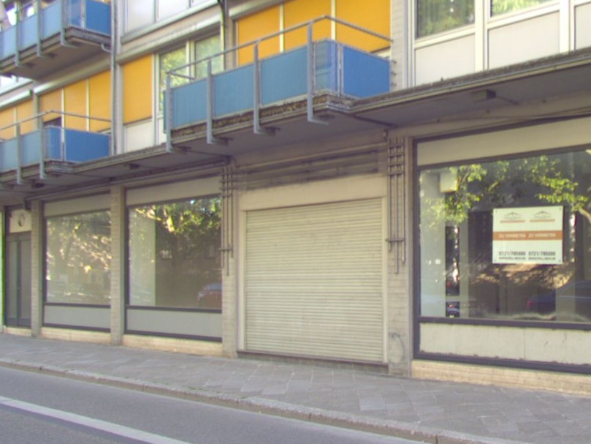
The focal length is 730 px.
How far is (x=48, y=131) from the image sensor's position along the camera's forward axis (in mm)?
15685

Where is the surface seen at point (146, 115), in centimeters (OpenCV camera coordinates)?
(-305, -212, 1579)

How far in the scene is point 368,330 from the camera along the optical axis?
1088 cm

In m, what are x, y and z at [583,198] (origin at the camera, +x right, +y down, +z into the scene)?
(5.63, -0.46, 13.80)

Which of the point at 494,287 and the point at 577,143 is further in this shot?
the point at 494,287

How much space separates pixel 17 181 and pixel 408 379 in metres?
10.4

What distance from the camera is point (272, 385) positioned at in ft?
33.2

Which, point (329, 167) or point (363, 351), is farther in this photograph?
point (329, 167)

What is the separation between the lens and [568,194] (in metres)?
14.0

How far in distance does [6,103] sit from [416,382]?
15.3 meters

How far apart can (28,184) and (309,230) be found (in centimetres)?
771

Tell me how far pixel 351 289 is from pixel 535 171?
3253mm

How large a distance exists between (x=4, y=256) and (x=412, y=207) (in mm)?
14153

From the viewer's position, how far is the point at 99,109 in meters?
17.2

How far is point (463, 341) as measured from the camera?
9619mm

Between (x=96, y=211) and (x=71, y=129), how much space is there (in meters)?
2.30

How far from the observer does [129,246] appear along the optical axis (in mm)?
16349

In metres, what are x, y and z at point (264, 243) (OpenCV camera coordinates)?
(-0.52, 0.36, 12.80)

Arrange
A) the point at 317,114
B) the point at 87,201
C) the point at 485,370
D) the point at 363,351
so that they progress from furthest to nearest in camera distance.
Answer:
1. the point at 87,201
2. the point at 363,351
3. the point at 317,114
4. the point at 485,370

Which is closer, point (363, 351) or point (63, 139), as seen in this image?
point (363, 351)

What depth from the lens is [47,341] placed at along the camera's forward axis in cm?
1831

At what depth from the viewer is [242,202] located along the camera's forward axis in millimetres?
13328

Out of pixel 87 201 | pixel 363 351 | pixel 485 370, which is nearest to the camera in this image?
pixel 485 370
